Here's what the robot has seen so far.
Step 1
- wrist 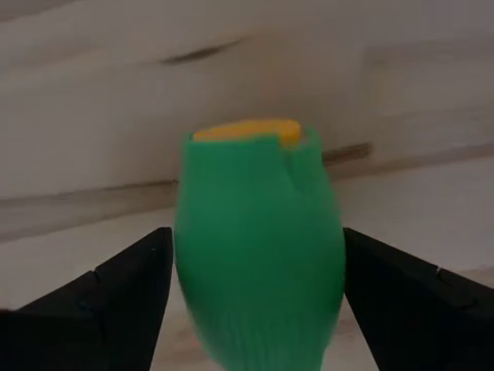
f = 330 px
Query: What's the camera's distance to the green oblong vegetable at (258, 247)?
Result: about 3.3 inches
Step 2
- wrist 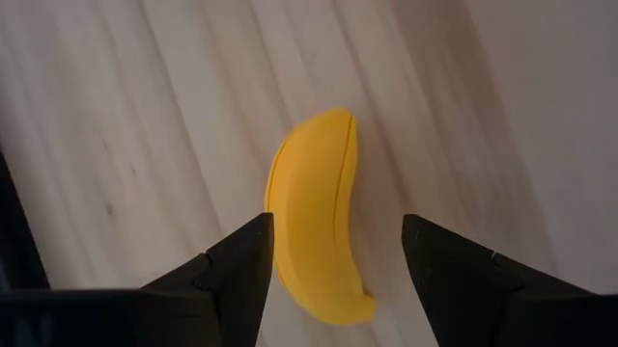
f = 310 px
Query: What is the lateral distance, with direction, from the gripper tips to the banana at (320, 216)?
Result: 0.3 inches to the left
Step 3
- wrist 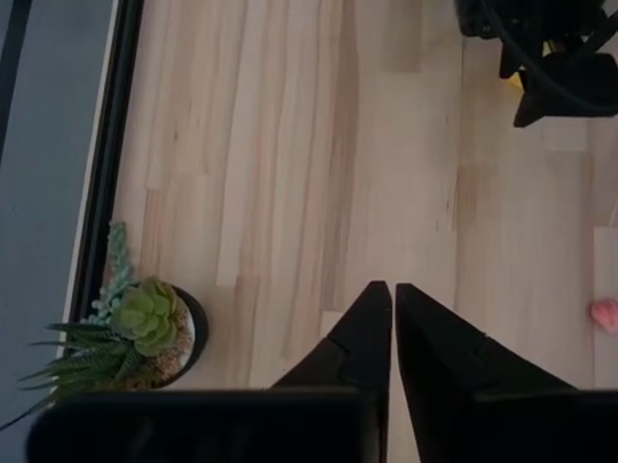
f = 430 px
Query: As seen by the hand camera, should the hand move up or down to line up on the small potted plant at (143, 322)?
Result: down
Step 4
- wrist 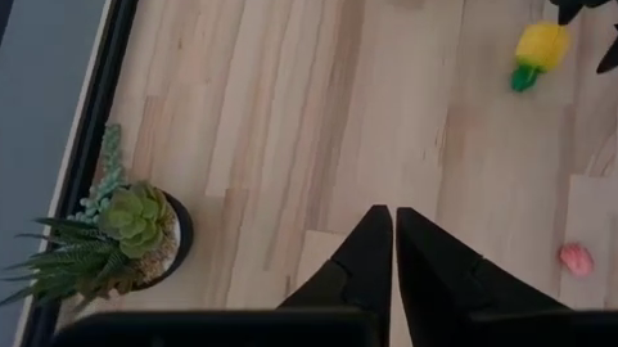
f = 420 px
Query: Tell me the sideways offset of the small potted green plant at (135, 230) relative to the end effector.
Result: 8.4 inches to the left
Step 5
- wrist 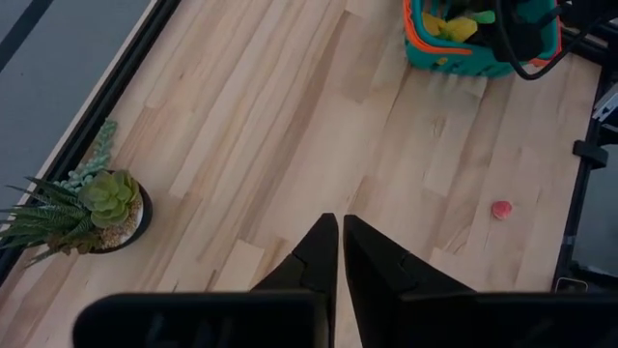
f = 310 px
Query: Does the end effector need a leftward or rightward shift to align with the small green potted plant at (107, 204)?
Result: left
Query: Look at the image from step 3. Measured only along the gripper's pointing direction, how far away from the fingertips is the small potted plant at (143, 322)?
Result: about 9.5 inches
